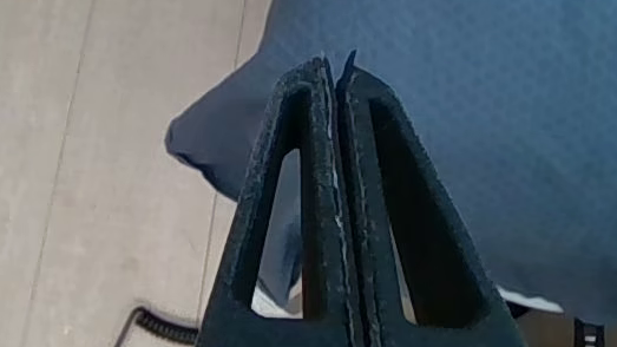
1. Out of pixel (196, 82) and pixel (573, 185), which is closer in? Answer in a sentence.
Checking pixel (196, 82) against pixel (573, 185), the one with less depth is pixel (573, 185).
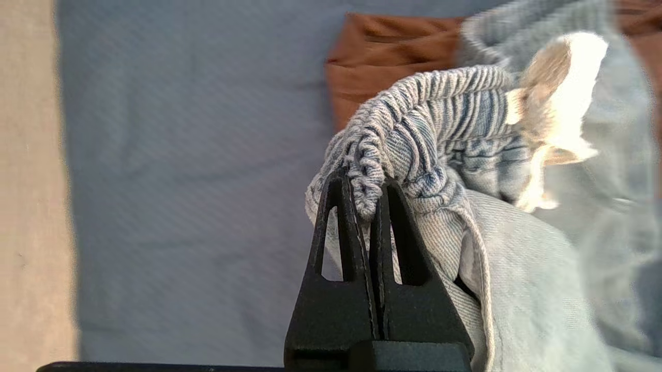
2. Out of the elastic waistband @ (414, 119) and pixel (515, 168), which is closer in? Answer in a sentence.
Checking the elastic waistband @ (414, 119) against pixel (515, 168), the one with less depth is the elastic waistband @ (414, 119).
